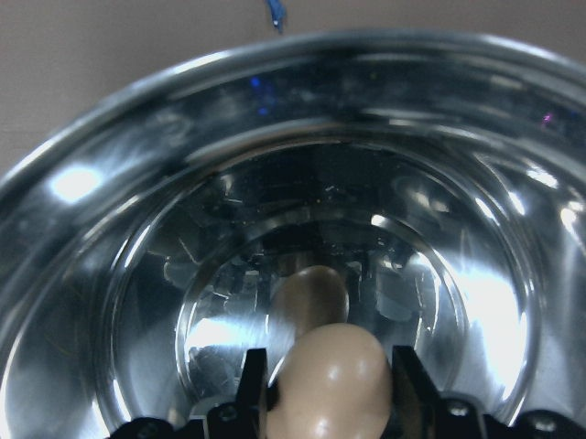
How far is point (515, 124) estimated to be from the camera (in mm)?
112

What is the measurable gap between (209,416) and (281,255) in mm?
84

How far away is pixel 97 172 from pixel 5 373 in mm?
76

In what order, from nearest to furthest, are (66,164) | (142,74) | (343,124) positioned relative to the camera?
(66,164) < (343,124) < (142,74)

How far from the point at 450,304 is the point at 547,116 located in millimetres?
104

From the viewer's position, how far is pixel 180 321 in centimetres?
18.9

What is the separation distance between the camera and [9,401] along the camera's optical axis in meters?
0.122

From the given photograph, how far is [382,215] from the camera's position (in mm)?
180

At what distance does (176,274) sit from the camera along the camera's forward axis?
19.3 cm

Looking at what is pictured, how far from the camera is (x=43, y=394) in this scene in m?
0.142

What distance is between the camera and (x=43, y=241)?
93mm

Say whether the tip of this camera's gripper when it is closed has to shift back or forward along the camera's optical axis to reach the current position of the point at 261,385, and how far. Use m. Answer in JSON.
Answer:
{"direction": "back", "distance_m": 0.031}

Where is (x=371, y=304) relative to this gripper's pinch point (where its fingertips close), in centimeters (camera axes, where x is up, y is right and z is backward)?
(2.1, 2.1, -2.8)

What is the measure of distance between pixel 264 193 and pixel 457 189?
7.7 centimetres

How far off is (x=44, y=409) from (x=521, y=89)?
189 mm

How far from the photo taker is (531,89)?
0.099m

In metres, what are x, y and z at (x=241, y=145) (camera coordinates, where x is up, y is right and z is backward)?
(0.021, -0.015, -0.117)

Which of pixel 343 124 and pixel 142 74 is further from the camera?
pixel 142 74

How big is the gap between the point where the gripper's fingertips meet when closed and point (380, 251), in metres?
0.056

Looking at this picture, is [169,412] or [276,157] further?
[169,412]

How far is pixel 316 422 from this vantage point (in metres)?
0.133

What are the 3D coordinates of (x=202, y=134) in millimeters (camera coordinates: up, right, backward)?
(19, -20, -92)

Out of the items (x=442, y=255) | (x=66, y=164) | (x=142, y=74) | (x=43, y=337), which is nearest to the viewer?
(x=66, y=164)

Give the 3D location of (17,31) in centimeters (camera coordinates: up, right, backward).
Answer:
(8.9, -13.0, -19.8)

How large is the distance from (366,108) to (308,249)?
8.8 cm

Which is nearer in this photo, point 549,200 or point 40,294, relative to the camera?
point 40,294

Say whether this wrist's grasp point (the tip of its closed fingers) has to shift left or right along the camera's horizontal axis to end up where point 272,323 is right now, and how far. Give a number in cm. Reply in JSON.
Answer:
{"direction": "left", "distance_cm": 2.2}
